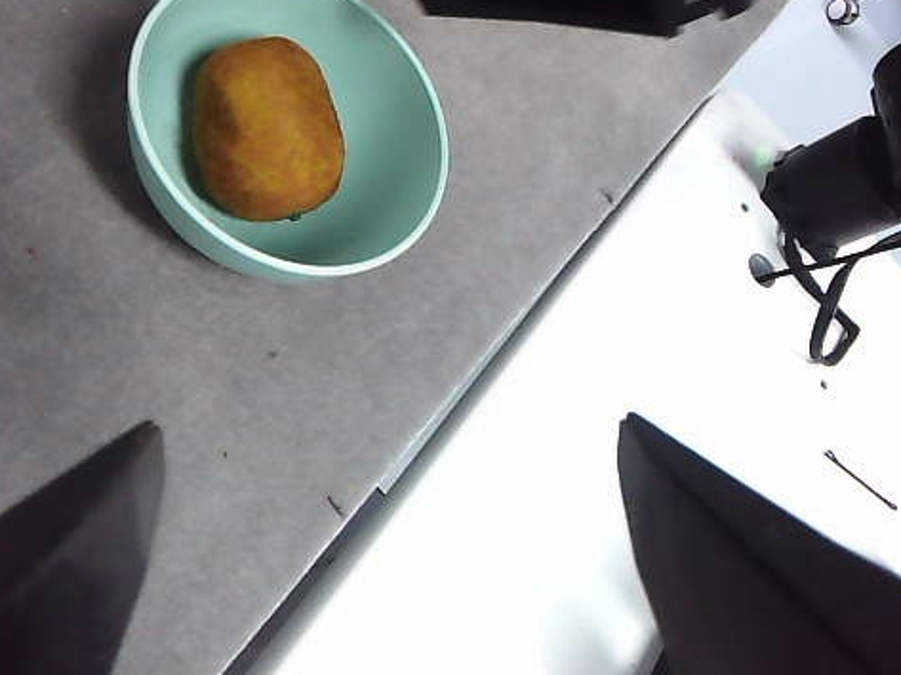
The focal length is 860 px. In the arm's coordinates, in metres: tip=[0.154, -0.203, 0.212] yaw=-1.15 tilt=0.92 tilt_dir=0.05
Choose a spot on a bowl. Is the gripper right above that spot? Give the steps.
Bowl: at (408, 184)
Where the gripper would land: (135, 577)
Offset right in the picture ≈ 0.077 m
Offset up in the picture ≈ 0.143 m
Picture right, in the arm's axes = (cos(yaw), sin(yaw)) = (cos(-1.15), sin(-1.15)) = (0.408, -0.913)
Picture up, in the arm's axes = (-sin(yaw), cos(yaw)) = (0.913, 0.408)
Move = offset right · picture right + offset up · picture up = 0.077 · (0.408, -0.913) + 0.143 · (0.913, 0.408) = (0.162, -0.012) m
Goal = tip + move = (0.154, -0.203) + (0.162, -0.012) = (0.316, -0.215) m
Length of the move = √(0.162² + (-0.012)²) = 0.162 m
Lined up (within 0.02 m)? 0.162 ≥ 0.02, so no
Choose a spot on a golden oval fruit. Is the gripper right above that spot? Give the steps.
Golden oval fruit: at (267, 126)
Where the gripper would land: (135, 577)
Offset right in the picture ≈ 0.016 m
Offset up in the picture ≈ 0.145 m
Picture right, in the arm's axes = (cos(yaw), sin(yaw)) = (cos(-1.15), sin(-1.15)) = (0.408, -0.913)
Picture up, in the arm's axes = (-sin(yaw), cos(yaw)) = (0.913, 0.408)
Move = offset right · picture right + offset up · picture up = 0.016 · (0.408, -0.913) + 0.145 · (0.913, 0.408) = (0.139, 0.045) m
Goal = tip + move = (0.154, -0.203) + (0.139, 0.045) = (0.293, -0.158) m
Length of the move = √(0.139² + 0.045²) = 0.146 m
Lined up (within 0.02 m)? 0.146 ≥ 0.02, so no
